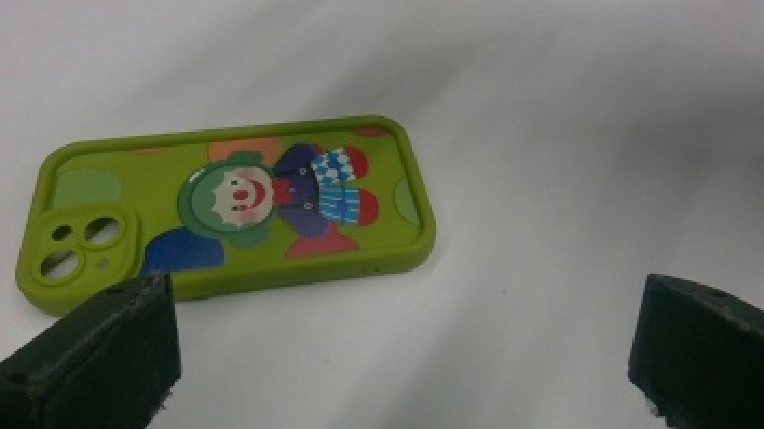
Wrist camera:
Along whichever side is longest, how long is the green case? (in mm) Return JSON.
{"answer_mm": 149}
